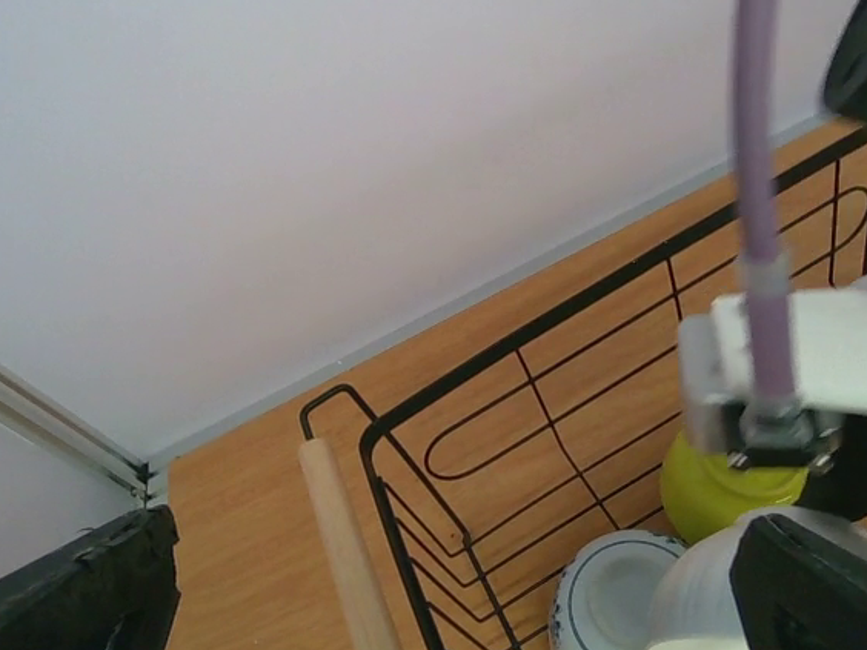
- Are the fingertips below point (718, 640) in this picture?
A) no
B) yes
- A
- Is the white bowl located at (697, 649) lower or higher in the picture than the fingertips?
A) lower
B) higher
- A
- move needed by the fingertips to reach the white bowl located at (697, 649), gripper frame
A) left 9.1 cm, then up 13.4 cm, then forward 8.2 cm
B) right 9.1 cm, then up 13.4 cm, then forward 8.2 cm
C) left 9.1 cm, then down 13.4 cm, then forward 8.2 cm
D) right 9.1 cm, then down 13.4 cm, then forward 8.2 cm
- D
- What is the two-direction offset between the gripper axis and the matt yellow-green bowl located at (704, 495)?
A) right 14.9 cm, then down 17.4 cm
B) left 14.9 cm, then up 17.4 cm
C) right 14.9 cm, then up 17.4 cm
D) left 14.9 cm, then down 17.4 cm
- A
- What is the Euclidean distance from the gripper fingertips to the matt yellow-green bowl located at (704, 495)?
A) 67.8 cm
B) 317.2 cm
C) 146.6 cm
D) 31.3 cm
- D
